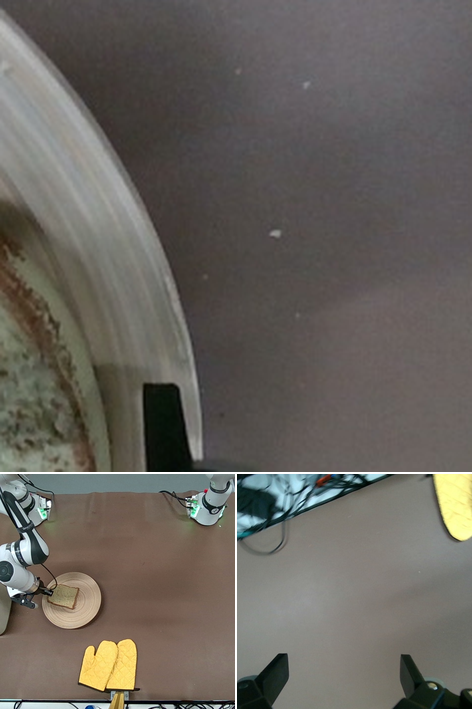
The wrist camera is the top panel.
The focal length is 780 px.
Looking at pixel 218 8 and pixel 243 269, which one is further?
pixel 243 269

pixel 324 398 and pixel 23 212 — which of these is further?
pixel 324 398

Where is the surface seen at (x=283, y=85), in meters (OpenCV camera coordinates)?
(0.011, -0.036, 0.188)

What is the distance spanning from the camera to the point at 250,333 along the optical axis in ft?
0.70

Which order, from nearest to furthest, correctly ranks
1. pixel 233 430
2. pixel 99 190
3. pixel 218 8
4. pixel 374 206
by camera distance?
pixel 99 190, pixel 218 8, pixel 374 206, pixel 233 430

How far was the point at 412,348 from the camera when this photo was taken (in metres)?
0.22

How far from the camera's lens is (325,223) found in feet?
0.67

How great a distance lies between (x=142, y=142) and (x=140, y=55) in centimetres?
2.1

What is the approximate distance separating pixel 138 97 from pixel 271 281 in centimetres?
5.9

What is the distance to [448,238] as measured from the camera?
20.9cm

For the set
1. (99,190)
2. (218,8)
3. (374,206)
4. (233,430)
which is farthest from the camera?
(233,430)

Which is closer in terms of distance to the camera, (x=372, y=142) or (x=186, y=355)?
(x=186, y=355)

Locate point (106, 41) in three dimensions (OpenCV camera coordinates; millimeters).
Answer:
(-31, -46, 179)

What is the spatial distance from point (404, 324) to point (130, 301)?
86 millimetres

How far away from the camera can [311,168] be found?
197 millimetres

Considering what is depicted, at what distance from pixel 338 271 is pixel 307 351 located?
0.02m

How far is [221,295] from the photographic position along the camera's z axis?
208 mm

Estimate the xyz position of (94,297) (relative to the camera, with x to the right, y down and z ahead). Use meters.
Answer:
(-0.030, 0.013, 0.165)

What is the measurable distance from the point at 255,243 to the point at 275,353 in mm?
33

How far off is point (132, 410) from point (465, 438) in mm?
105

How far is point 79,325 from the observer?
6.69 inches

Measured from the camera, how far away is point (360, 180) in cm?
20.0

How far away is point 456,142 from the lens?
0.654ft
